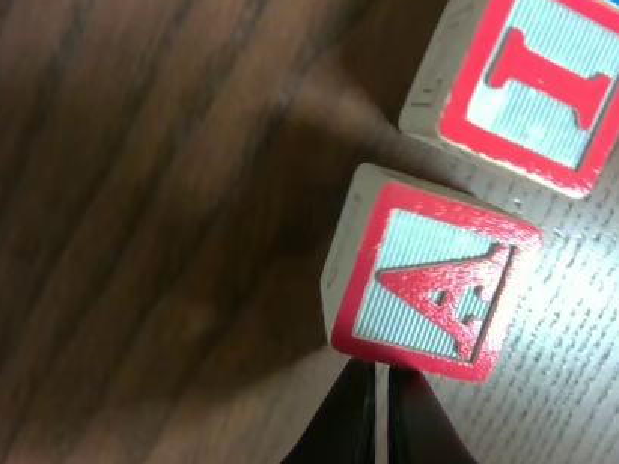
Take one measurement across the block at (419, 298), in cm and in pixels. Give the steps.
Real span ~ 3.1 cm
Edges: (399, 365), (452, 192)
Span in the image = sqrt((452 - 399)**2 + (365 - 192)**2) = 181 px
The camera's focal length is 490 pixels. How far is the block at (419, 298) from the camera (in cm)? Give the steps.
Depth = focal length * real span / span in the image = 490 * 3.1 / 181 = 8.4 cm
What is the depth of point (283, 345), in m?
0.11
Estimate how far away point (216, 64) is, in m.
0.10
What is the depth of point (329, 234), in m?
0.11
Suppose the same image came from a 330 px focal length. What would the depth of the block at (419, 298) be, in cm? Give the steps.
Depth = focal length * real span / span in the image = 330 * 3.1 / 181 = 5.7 cm
